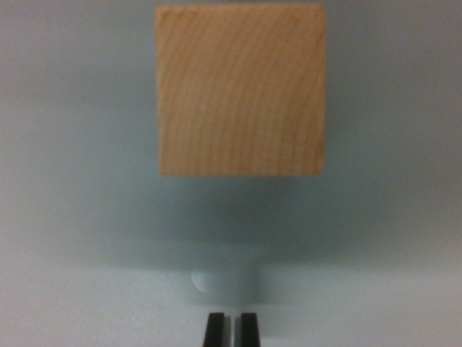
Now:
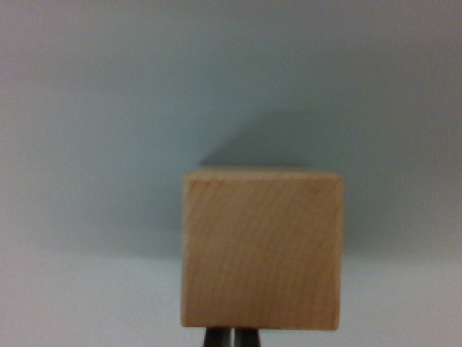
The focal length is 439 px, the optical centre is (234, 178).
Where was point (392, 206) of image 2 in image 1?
[381, 81]
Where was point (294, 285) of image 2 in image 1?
[275, 124]
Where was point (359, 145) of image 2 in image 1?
[345, 16]
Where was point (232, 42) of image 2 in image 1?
out of view
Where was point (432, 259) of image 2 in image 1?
[423, 138]
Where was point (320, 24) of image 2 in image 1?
out of view
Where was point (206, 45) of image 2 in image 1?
out of view
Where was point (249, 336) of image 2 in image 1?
on the gripper
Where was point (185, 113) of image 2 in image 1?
out of view
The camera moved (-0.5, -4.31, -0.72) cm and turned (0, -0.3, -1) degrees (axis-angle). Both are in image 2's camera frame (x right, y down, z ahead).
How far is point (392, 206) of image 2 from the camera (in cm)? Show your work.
Same point in image 1: (381, 81)
Lens distortion: small
With the camera's turn undone = (381, 81) rotated by (0, 0.3, 1) degrees = (385, 83)
Parallax in y = 83 - 206 = -123 px
Pixels from centre = 83 - 178 = -95 px
Depth = (focal length * move down - pixels from centre * move ahead) / parallax = (439 * (-4.31) - (-95) * (-0.72)) / (-123) = (-1892.09 - 68.4) / (-123) = -1960.49 / (-123) = 15.9 cm
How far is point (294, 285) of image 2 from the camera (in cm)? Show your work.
Same point in image 1: (275, 124)
Lens distortion: small
With the camera's turn undone = (275, 124) rotated by (0, 0.3, 1) degrees = (278, 125)
Parallax in y = 125 - 285 = -160 px
Pixels from centre = 125 - 178 = -53 px
Depth = (focal length * move down - pixels from centre * move ahead) / parallax = (439 * (-4.31) - (-53) * (-0.72)) / (-160) = (-1892.09 - 38.16) / (-160) = -1930.25 / (-160) = 12.1 cm
